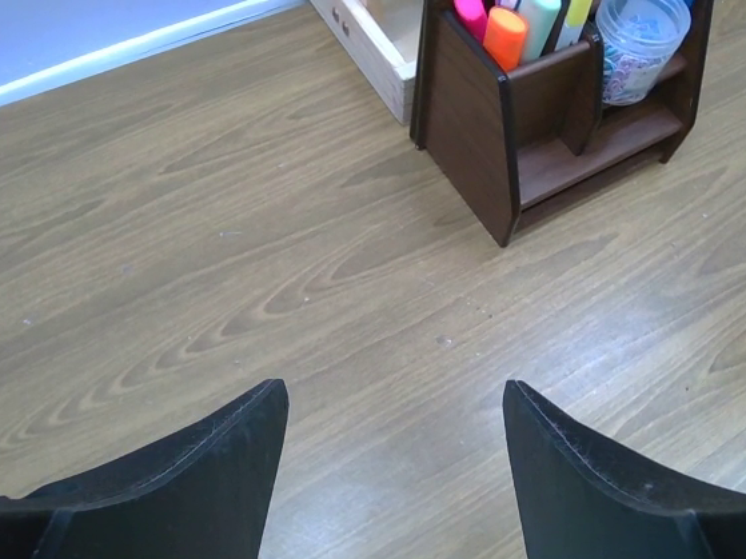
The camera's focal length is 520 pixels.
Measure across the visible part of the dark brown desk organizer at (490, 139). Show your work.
Real size ≈ 23.0 cm
Edges: (413, 123), (693, 123)
Size in pixels = 693 - 413 = 280 px
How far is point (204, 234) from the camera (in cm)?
42.3
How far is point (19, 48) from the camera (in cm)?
48.1
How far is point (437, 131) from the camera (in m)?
0.43
